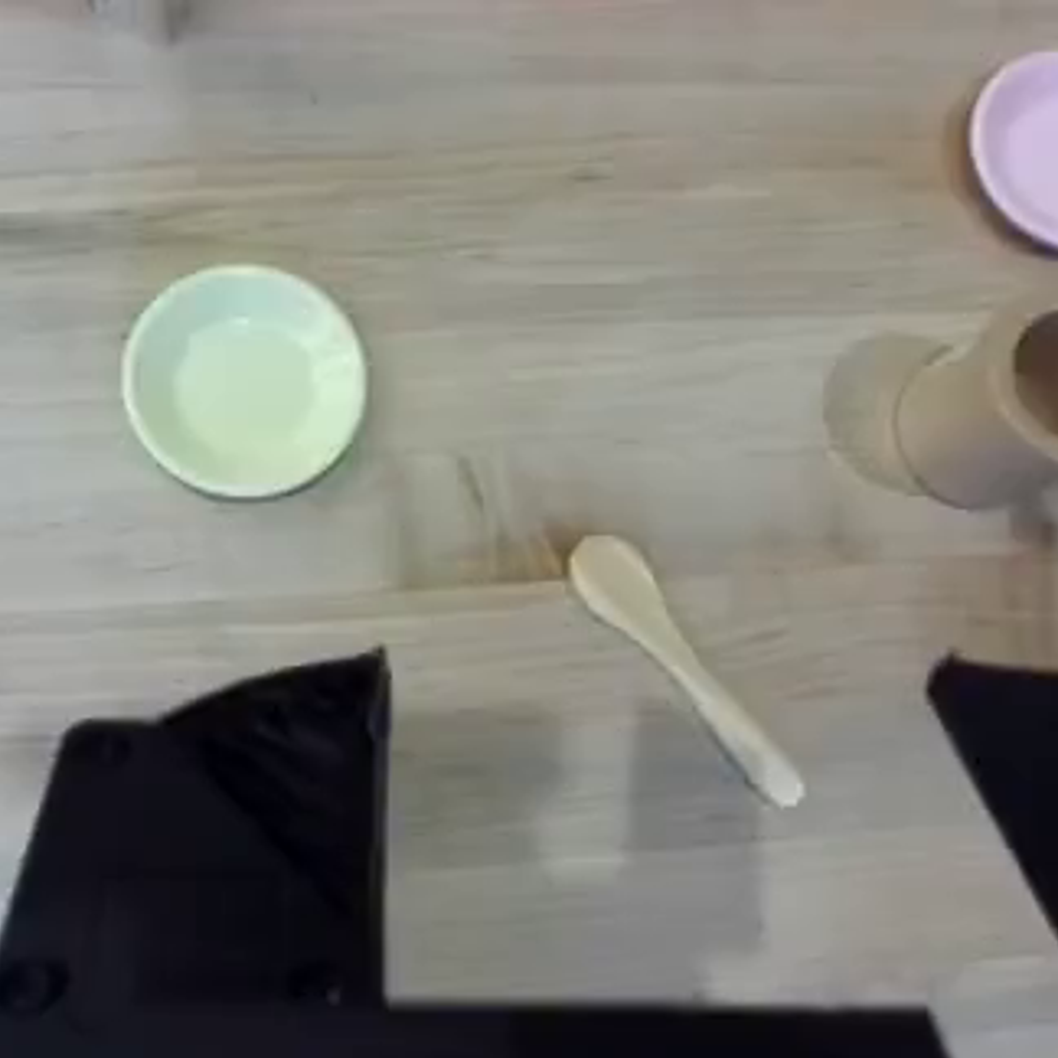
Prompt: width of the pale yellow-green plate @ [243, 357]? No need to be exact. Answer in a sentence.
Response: Width-wise, the pale yellow-green plate @ [243, 357] comes in at 0.08 meters.

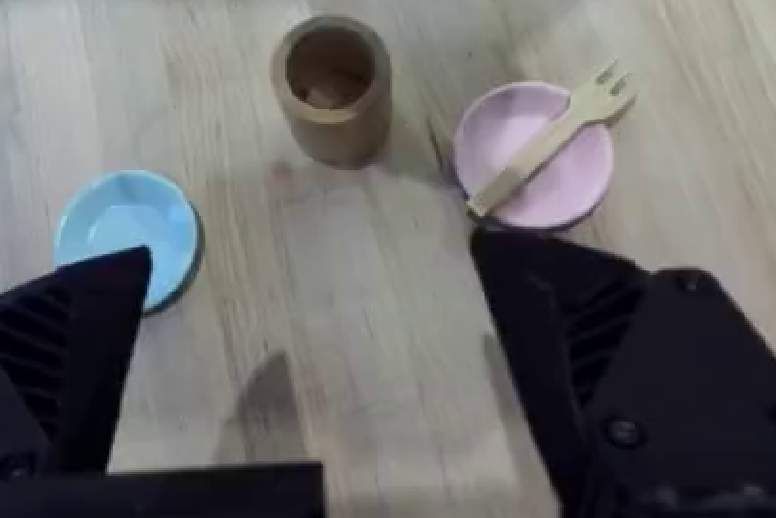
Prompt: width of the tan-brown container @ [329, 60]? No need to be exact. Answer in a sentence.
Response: Width-wise, the tan-brown container @ [329, 60] comes in at 0.05 meters.

